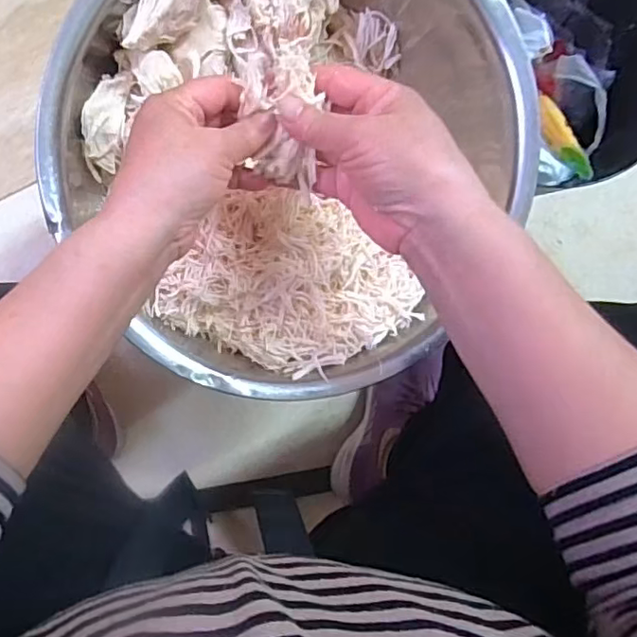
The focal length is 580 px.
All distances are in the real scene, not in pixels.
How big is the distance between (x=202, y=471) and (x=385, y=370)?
1.264 ft

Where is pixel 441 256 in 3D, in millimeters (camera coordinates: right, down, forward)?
(59, -31, 306)

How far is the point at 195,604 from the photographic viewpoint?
245 mm

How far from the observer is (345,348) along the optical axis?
0.43 m

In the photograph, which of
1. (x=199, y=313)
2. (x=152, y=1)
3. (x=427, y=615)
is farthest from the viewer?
(x=199, y=313)

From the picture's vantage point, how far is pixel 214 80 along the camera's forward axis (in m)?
0.32

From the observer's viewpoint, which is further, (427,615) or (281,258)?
(281,258)

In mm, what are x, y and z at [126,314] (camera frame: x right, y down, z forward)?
(-104, -2, 295)

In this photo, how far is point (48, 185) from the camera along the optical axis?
359 mm

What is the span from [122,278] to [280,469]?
516 millimetres

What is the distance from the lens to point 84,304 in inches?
10.66

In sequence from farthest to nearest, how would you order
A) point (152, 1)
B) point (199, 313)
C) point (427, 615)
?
point (199, 313), point (152, 1), point (427, 615)

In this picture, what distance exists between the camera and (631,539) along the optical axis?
0.30 m

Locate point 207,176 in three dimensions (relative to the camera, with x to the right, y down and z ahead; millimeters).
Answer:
(-59, -73, 292)

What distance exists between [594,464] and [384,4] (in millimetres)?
357

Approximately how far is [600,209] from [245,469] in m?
0.55

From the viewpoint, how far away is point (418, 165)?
0.29 m

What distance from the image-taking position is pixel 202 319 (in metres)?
0.43

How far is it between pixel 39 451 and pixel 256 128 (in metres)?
0.22

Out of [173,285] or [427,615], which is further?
[173,285]

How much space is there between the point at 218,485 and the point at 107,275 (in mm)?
512

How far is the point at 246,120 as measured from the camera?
0.33 m
